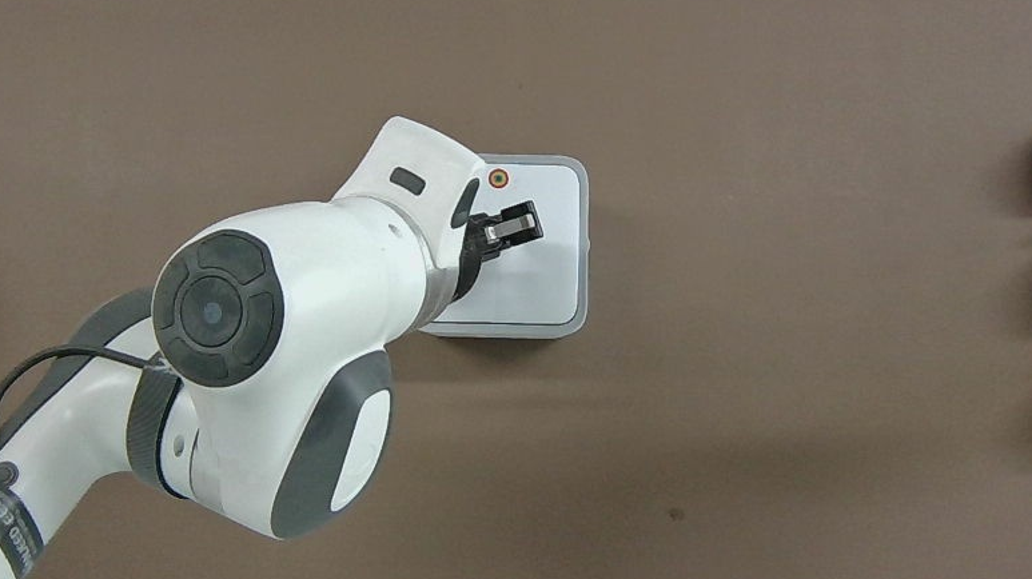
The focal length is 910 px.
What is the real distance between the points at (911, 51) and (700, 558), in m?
0.54
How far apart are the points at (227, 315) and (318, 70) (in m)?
0.57
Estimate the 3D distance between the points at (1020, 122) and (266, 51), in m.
0.74
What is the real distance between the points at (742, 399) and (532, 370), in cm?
20.0
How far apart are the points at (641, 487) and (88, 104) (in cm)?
64.8
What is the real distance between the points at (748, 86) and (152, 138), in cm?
58.5
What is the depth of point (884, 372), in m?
0.86
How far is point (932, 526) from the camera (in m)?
0.85
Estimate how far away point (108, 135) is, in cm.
89.0
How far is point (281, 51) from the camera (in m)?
0.90
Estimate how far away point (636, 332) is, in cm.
87.3
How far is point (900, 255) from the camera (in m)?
0.89
